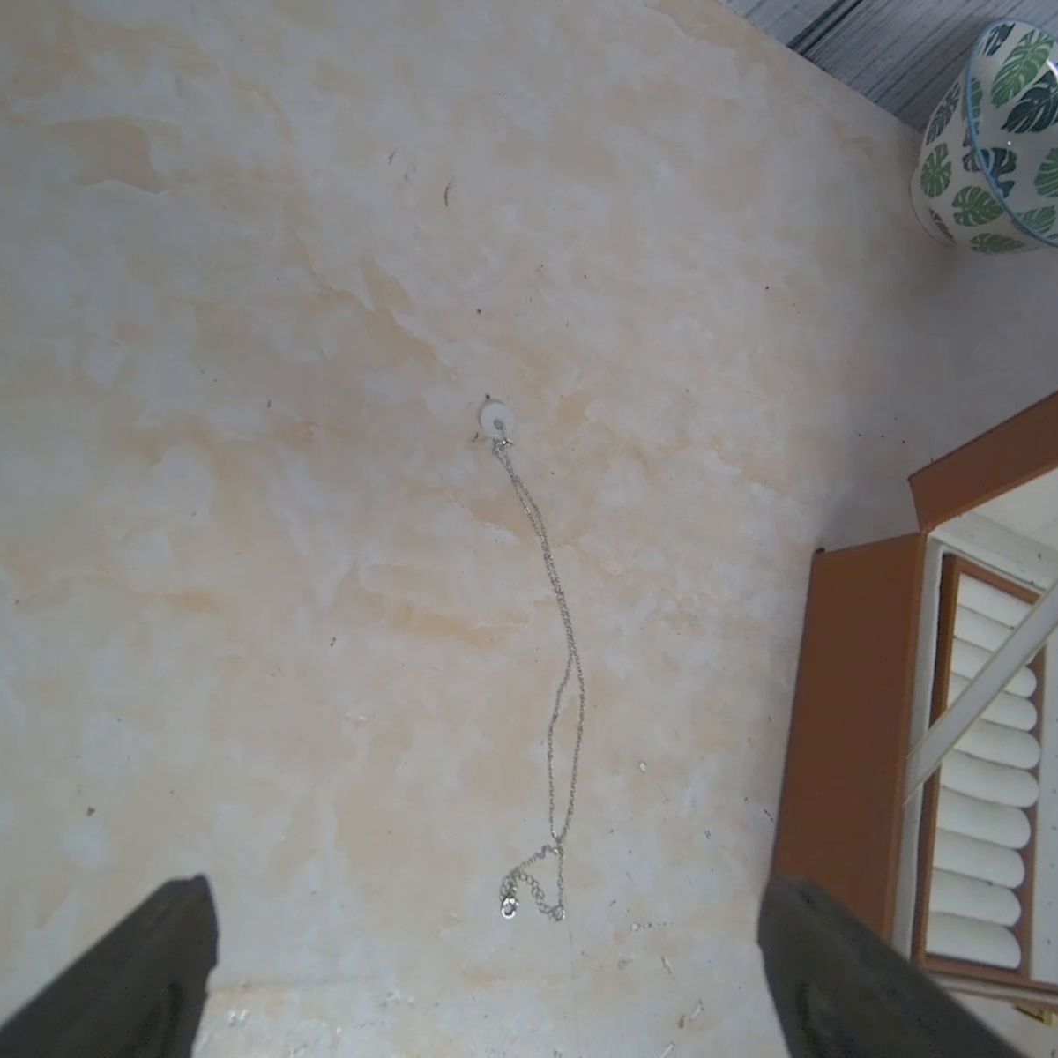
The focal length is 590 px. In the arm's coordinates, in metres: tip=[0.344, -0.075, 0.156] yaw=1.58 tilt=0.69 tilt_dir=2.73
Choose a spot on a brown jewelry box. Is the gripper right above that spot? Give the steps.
Brown jewelry box: pixel (851, 716)
Going straight down, the gripper lands at: (350, 756)
Offset right in the picture: about 0.213 m
Offset up in the picture: about 0.012 m
Picture right, in the arm's axes = (cos(yaw), sin(yaw)) = (cos(1.58), sin(1.58)) = (-0.009, 1.000)
Picture up, in the arm's axes = (-sin(yaw), cos(yaw)) = (-1.000, -0.009)
Move = offset right * picture right + offset up * picture up = 0.213 * (-0.009, 1.000) + 0.012 * (-1.000, -0.009) = (-0.014, 0.213) m
New position = tip + move = (0.344, -0.075) + (-0.014, 0.213) = (0.330, 0.138) m
Length of the move = sqrt((-0.014)^2 + 0.213^2) = 0.213 m
Lined up (within 0.02 m)? 0.213 >= 0.02, so no
